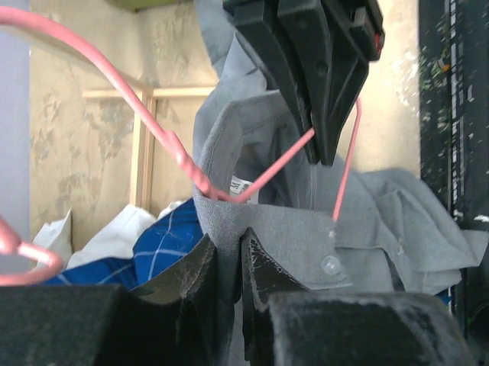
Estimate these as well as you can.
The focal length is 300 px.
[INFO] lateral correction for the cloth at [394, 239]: Right.
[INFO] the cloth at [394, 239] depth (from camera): 34.0 cm.
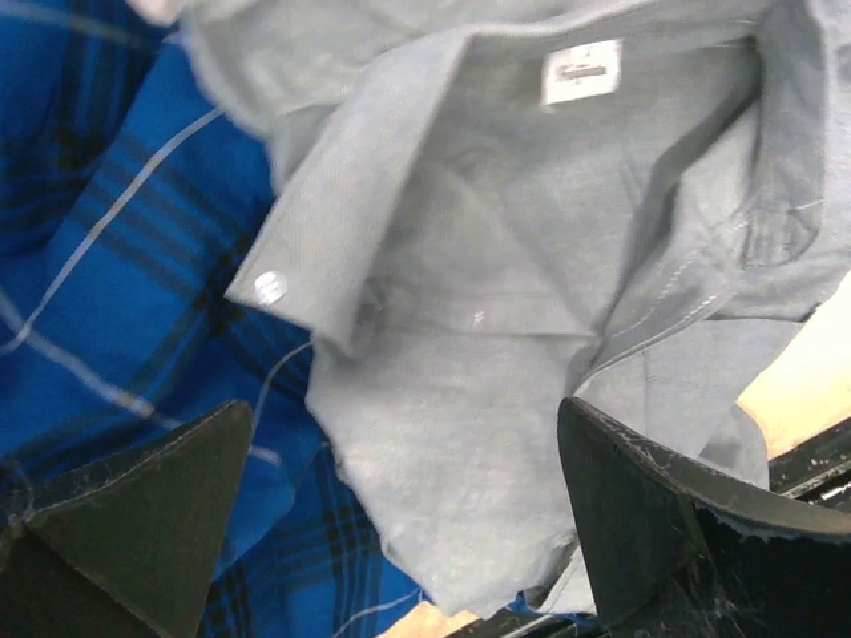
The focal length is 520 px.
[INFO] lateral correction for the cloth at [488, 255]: Right.
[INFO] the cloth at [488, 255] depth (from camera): 22.0 cm.
